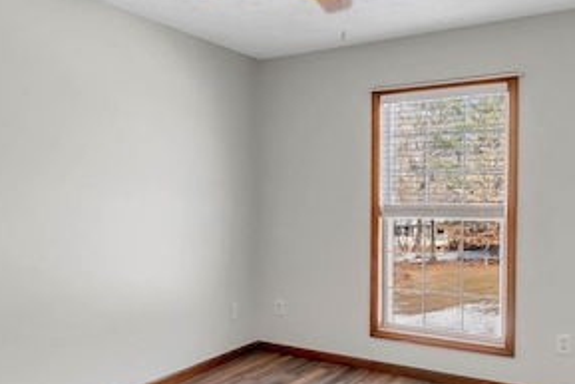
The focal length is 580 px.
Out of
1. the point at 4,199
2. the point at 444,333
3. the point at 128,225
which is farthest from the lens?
the point at 444,333

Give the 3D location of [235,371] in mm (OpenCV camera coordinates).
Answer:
(-408, 1365, 4330)

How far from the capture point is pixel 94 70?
3346 mm

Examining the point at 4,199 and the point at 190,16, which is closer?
the point at 4,199

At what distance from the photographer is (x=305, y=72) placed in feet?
15.5

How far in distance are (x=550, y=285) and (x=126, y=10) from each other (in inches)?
125

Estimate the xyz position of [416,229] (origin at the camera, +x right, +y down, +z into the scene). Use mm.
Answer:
(928, 288, 4397)

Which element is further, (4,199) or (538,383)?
(538,383)

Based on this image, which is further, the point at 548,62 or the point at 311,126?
the point at 311,126

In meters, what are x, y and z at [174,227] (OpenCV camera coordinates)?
(-0.81, 0.25, 3.98)

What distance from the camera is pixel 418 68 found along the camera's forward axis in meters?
4.26

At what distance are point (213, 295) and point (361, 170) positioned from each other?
4.84 ft

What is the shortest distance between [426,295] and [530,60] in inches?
68.4

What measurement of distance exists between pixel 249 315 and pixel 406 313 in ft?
4.19

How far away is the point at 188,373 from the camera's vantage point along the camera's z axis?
408cm

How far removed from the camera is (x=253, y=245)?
4875mm

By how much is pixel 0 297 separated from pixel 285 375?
7.32ft

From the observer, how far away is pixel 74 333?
3.17 metres

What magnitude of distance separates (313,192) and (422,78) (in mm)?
1166

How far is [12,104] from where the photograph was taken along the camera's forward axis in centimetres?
285

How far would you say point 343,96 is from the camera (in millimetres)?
4557

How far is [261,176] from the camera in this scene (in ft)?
16.1

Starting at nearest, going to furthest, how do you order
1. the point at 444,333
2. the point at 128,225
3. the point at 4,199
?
the point at 4,199
the point at 128,225
the point at 444,333
